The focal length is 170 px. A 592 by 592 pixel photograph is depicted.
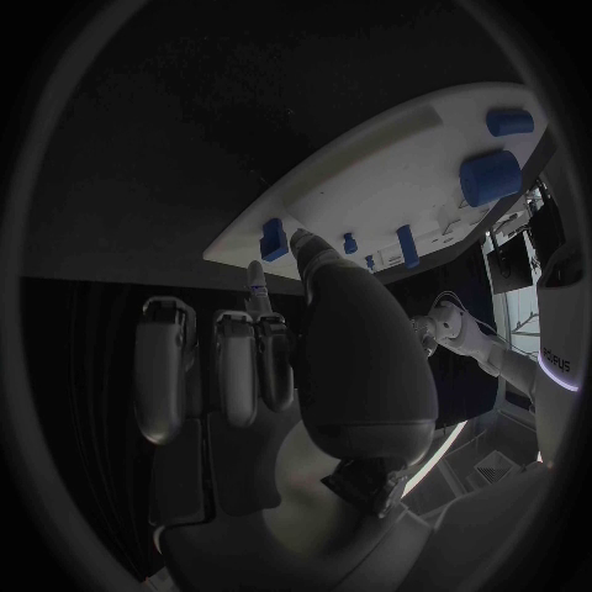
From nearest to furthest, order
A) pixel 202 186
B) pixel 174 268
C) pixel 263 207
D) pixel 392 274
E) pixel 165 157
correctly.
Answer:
1. pixel 165 157
2. pixel 202 186
3. pixel 263 207
4. pixel 174 268
5. pixel 392 274

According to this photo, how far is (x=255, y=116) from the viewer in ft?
0.213

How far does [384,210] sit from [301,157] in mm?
80

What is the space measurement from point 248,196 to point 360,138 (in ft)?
0.279

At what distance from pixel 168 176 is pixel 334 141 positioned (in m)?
0.107

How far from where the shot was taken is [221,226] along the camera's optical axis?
0.138 m

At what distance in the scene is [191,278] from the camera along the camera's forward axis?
0.722 feet

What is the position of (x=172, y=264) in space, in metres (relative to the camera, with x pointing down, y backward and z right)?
(-0.030, -0.170, -0.147)

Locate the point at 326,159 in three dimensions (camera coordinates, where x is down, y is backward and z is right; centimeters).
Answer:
(-6.7, -8.8, 2.1)

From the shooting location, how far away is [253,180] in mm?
104

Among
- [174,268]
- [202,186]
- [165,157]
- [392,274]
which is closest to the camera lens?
[165,157]

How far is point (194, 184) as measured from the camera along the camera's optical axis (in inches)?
3.56

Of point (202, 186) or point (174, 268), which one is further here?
point (174, 268)

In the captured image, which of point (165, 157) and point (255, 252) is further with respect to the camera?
point (255, 252)

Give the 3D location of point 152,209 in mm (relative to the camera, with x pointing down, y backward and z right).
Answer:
(-52, -92, -106)

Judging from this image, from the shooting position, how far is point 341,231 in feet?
0.485

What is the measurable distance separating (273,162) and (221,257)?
0.113 m

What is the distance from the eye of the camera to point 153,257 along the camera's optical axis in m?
0.143

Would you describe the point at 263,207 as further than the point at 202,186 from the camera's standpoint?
Yes

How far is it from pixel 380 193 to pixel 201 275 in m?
0.232

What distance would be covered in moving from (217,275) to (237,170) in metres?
0.168

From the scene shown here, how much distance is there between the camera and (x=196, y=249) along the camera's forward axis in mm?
159

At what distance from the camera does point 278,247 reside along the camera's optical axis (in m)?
0.130
